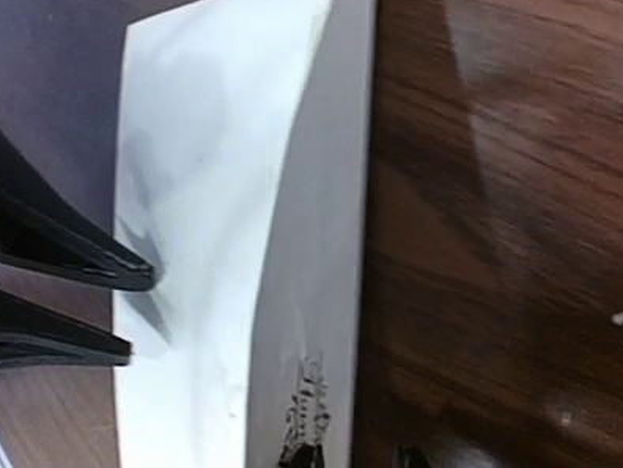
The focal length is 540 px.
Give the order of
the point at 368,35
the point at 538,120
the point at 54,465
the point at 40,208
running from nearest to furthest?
the point at 538,120, the point at 368,35, the point at 40,208, the point at 54,465

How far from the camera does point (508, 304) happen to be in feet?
0.340

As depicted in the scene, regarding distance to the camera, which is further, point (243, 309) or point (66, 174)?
point (66, 174)

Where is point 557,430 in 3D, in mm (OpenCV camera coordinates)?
(50, 41, 97)

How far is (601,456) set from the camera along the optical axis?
91 mm

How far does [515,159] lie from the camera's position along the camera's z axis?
0.102 m

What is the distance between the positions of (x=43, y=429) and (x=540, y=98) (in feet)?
0.939

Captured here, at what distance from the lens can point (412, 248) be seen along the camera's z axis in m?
0.117

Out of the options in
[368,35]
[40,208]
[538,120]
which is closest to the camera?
[538,120]

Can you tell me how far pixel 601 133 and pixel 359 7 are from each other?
0.062 meters

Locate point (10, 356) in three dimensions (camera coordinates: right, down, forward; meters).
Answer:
(-0.099, 0.042, 0.154)

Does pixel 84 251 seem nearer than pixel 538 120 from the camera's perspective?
No

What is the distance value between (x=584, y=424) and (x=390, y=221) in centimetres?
6.2

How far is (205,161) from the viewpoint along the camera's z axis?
15.7cm

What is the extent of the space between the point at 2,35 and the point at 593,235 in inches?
13.98

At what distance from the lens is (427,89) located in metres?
0.114

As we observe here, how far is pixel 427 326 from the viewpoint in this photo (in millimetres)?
115

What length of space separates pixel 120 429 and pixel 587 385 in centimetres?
17.4

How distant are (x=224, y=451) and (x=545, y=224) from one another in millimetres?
117

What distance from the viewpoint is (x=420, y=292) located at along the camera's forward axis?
0.381 feet

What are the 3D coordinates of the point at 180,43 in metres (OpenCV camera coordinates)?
(-0.044, -0.062, 0.166)

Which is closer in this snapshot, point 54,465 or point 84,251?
point 84,251

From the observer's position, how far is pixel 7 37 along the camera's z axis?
0.288m
